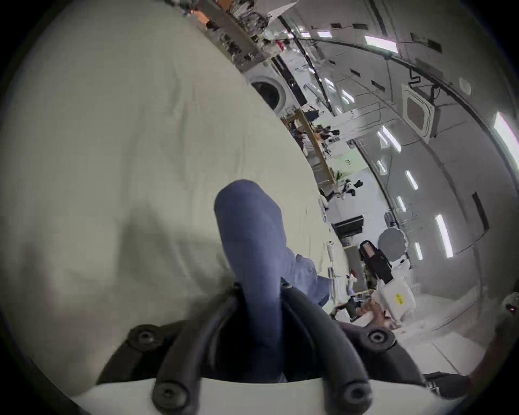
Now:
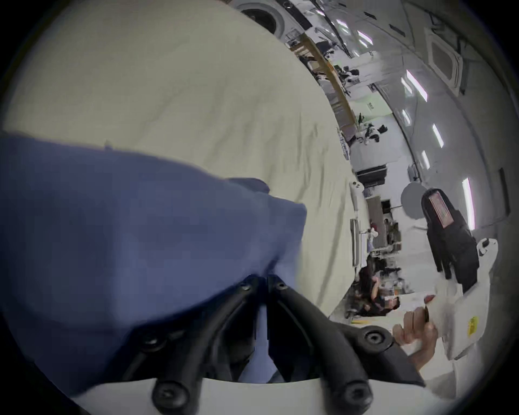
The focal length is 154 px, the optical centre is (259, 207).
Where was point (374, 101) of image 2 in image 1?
[351, 158]
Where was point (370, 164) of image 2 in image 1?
[347, 216]
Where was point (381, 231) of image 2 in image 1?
[360, 277]
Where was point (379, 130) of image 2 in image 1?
[356, 185]
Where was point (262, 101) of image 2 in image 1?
[285, 212]
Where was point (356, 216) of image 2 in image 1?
[331, 265]
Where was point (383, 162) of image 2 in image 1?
[360, 213]
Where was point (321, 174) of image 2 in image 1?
[308, 243]
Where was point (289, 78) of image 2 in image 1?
[291, 178]
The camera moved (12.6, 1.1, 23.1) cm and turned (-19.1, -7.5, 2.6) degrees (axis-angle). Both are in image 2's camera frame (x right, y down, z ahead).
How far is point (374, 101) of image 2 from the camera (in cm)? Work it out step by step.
Same point in image 1: (351, 158)
Lens distortion: too large to triangulate
Estimated depth ≈ 323.2 cm
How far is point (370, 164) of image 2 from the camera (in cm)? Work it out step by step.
Same point in image 1: (347, 216)
Lens distortion: too large to triangulate
Estimated depth ≈ 378.4 cm
